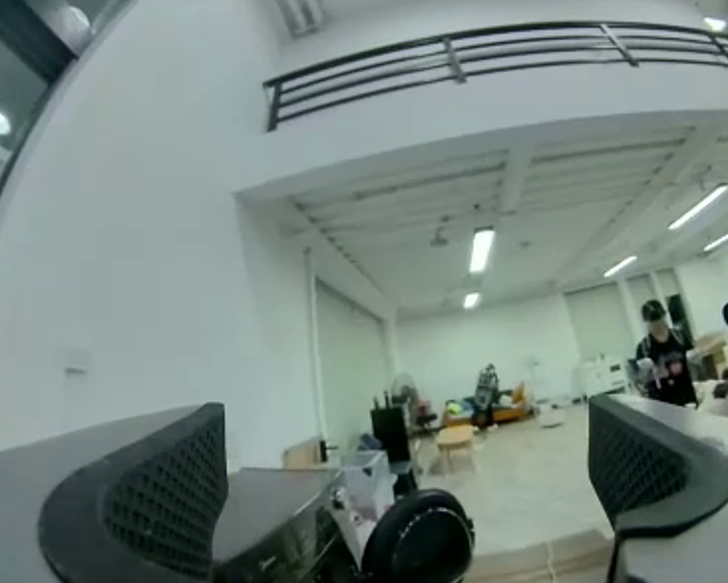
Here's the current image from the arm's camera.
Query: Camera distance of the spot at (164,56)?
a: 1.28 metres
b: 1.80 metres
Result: a
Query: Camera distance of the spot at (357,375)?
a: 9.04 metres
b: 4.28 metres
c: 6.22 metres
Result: b
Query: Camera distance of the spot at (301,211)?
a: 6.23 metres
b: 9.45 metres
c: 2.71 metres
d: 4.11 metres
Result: c
